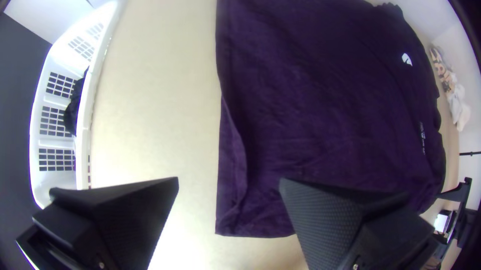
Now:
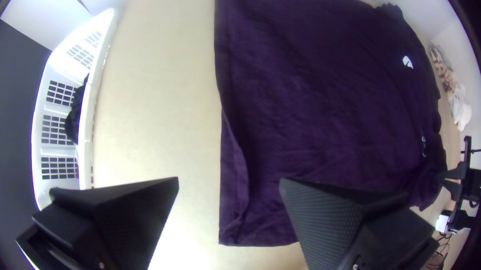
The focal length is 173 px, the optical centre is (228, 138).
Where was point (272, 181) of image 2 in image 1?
[271, 170]
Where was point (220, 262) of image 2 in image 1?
[216, 254]
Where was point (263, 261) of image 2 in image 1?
[260, 254]
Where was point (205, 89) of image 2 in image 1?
[205, 77]
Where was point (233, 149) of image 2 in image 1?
[232, 136]
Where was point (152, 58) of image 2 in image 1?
[153, 47]
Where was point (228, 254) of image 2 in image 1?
[225, 245]
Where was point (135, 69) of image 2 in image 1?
[136, 58]
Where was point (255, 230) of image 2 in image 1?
[253, 220]
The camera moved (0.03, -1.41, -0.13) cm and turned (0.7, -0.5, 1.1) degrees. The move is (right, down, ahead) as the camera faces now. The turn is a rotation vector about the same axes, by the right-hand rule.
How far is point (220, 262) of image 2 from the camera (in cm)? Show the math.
In image 1: (216, 254)
Lens distortion: too large to triangulate
Estimated depth ≈ 20.9 cm
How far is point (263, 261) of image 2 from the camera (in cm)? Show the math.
In image 1: (260, 254)
Lens distortion: too large to triangulate
Estimated depth ≈ 20.5 cm
